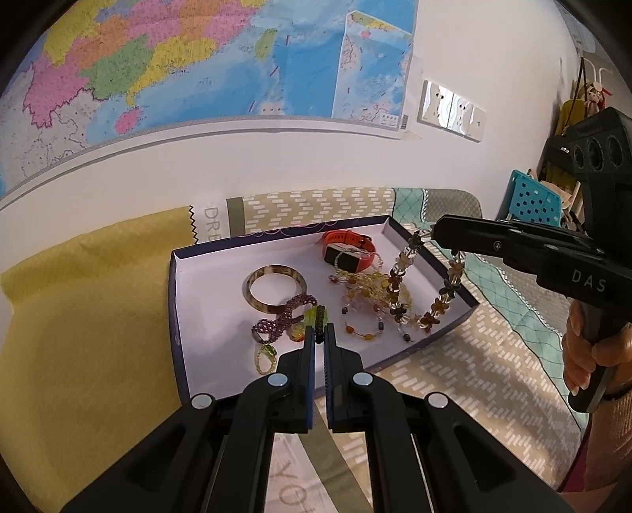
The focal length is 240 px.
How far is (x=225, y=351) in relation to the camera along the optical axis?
7.46 inches

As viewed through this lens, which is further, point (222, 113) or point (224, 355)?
point (222, 113)

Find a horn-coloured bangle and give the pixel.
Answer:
(275, 287)

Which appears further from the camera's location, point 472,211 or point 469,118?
point 472,211

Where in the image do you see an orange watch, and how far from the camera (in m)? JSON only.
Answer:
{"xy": [346, 249], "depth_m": 0.272}

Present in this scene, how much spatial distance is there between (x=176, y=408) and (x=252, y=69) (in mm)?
363

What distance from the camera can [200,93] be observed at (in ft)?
0.67

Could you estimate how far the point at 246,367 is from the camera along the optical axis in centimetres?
18.2

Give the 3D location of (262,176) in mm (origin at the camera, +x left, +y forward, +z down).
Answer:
(77, 318, -137)

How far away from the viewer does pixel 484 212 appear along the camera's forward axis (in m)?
0.67

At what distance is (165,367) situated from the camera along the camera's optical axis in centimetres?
16.8

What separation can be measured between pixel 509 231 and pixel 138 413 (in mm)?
282

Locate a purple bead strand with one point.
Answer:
(282,320)

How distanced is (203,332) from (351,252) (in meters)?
0.18

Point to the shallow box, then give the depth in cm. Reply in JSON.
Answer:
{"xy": [173, 300], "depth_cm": 19.2}

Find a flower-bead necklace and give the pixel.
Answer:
(442, 300)

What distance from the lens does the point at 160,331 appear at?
19.4cm

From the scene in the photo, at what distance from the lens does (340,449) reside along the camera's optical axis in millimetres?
142

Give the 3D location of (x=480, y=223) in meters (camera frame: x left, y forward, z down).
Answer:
(-0.091, 0.111, -0.027)

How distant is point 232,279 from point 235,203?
0.395 ft

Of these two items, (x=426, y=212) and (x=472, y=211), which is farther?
(x=472, y=211)

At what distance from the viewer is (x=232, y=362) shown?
0.602 ft
